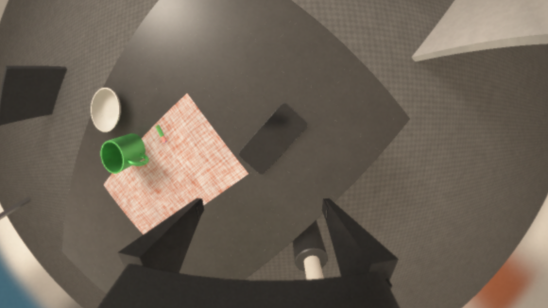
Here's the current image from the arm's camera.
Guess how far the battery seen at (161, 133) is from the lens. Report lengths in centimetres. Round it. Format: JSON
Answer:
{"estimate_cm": 44}
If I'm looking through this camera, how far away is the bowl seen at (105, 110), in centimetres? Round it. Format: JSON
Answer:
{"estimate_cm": 43}
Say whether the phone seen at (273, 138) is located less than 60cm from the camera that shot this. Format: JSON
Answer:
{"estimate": true}
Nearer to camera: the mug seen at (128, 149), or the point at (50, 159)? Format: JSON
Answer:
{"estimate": "mug seen at (128, 149)"}
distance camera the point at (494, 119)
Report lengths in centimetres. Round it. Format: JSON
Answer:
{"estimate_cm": 117}
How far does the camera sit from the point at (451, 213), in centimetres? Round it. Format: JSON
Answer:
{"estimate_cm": 138}
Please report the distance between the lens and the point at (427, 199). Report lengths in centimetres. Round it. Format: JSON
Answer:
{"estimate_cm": 135}
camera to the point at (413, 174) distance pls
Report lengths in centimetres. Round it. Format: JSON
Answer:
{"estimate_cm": 129}
